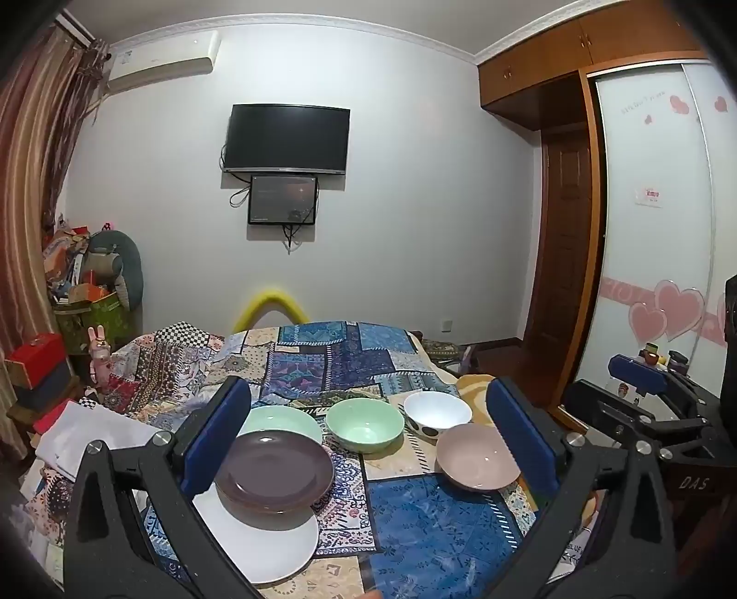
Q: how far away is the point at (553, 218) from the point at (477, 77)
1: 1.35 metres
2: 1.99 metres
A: 1: 1.35 metres
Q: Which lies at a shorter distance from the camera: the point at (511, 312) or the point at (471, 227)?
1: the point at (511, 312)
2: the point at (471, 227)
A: 2: the point at (471, 227)
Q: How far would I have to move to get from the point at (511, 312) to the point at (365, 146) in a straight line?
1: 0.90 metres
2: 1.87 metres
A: 2: 1.87 metres
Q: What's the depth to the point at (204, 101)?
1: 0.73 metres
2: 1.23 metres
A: 2: 1.23 metres
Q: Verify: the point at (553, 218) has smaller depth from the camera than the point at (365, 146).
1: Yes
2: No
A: 2: No
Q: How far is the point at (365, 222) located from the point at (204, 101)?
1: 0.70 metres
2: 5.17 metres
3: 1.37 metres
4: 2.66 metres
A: 3: 1.37 metres
